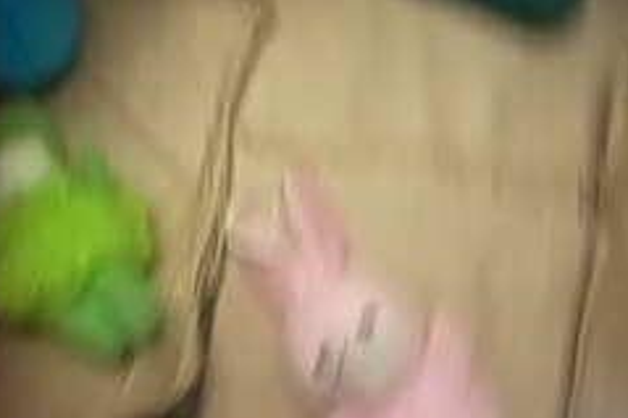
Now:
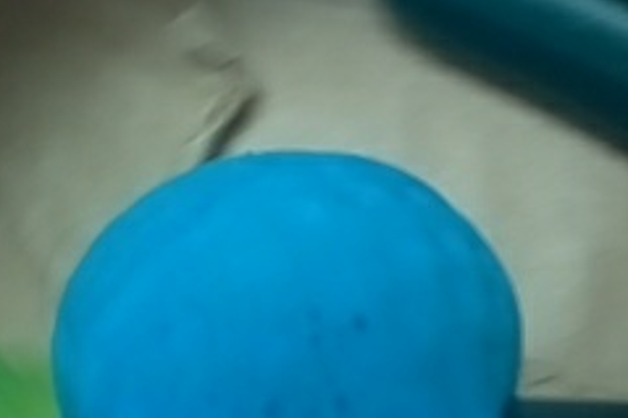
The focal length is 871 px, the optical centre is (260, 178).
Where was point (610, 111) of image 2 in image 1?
[494, 4]
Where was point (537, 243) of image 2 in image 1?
[456, 90]
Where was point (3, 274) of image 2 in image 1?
[118, 138]
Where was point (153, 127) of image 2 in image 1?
[208, 35]
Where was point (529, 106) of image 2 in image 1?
[444, 6]
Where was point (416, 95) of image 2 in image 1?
[374, 5]
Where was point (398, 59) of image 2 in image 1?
out of view
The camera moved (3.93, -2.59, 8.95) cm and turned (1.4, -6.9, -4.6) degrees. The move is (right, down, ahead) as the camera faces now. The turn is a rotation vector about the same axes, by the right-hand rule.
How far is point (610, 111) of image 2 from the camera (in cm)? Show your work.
Match in image 1: (494, 4)
Lens distortion: small
Without the rotation = (494, 4) rotated by (-1.4, 6.9, 4.6) degrees = (622, 44)
Disparity in y = 44 − 111 = -67 px
Pixels from centre = 44 − 178 = -134 px
Depth = (focal length × move down − pixels from centre × move ahead) ÷ disparity = (871 × (-2.59) − (-134) × 8.95) ÷ (-67) = (-2255.89 − (-1199.3)) ÷ (-67) = -1056.59 ÷ (-67) = 15.8 cm
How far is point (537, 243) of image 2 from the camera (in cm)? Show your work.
Match in image 1: (456, 90)
Lens distortion: small
Without the rotation = (456, 90) rotated by (-1.4, 6.9, 4.6) degrees = (575, 130)
Disparity in y = 130 − 243 = -113 px
Pixels from centre = 130 − 178 = -48 px
Depth = (focal length × move down − pixels from centre × move ahead) ÷ disparity = (871 × (-2.59) − (-48) × 8.95) ÷ (-113) = (-2255.89 − (-429.6)) ÷ (-113) = -1826.29 ÷ (-113) = 16.2 cm
